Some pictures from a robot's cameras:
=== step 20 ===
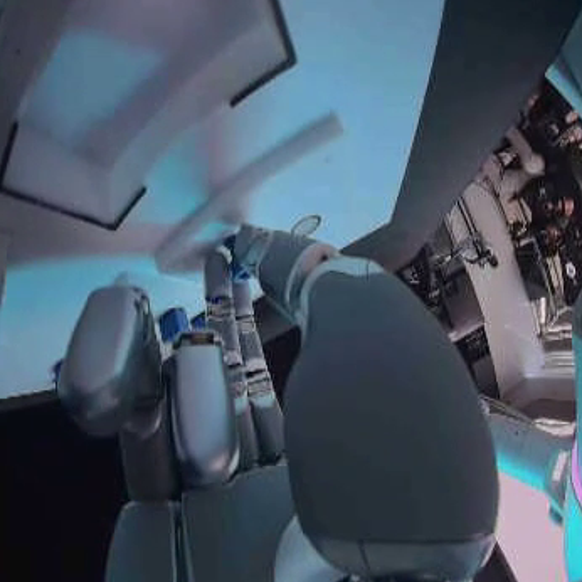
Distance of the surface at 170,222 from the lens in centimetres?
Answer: The camera is 9.9 cm from the surface at 170,222.
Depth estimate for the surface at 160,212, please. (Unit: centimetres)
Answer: I'd say 9.1 cm.
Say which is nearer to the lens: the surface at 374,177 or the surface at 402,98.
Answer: That's the surface at 402,98.
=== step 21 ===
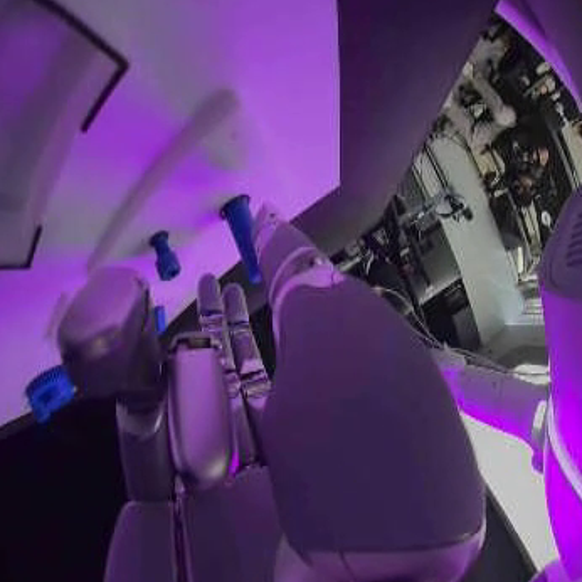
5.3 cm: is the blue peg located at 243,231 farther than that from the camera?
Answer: yes
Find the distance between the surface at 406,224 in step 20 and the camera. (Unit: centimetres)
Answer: Roughly 28.0 cm from the viewpoint.
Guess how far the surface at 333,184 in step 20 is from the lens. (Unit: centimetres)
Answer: About 13.1 cm.
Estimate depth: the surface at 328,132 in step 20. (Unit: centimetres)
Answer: I'd estimate 9.3 cm.
